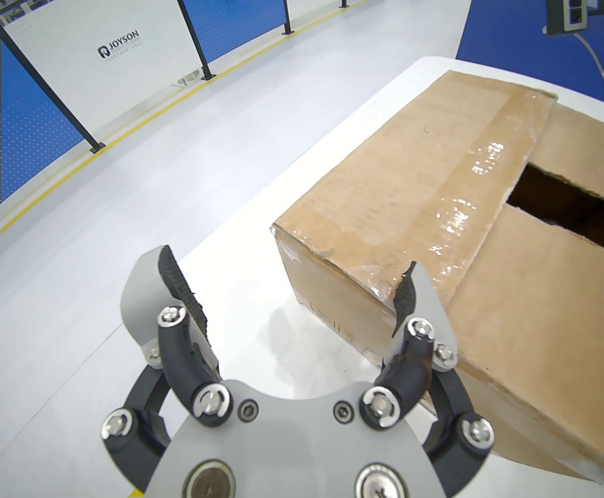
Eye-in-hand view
depth reading for pixel (68, 409): 2.9 ft
pixel (268, 31) depth estimate: 8.8 ft
pixel (249, 36) depth: 8.4 ft
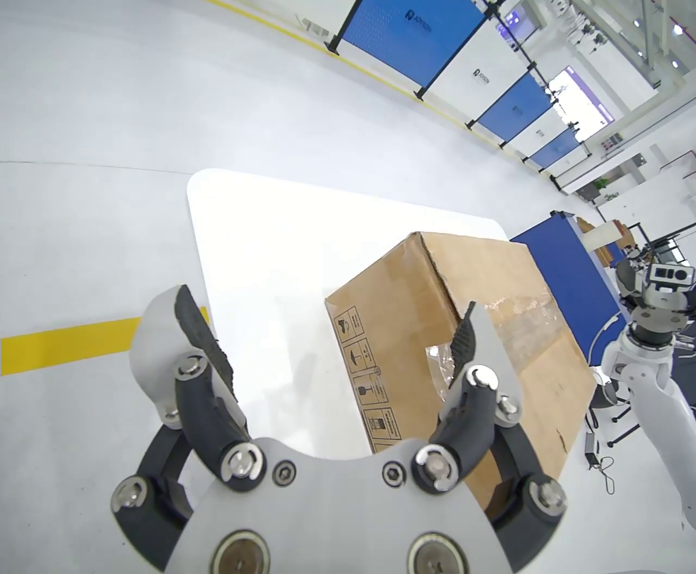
depth reading for pixel (502, 172): 13.4 ft
the white worktop near (260, 234) depth estimate: 1.1 ft
pixel (406, 131) depth: 8.4 ft
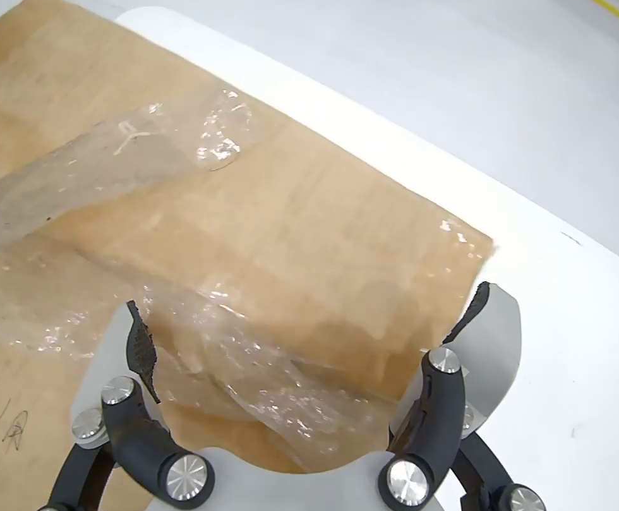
depth reading for the loose tape near (79, 201): 0.4 ft
pixel (496, 226) depth estimate: 1.2 ft
pixel (249, 354) depth: 0.4 ft
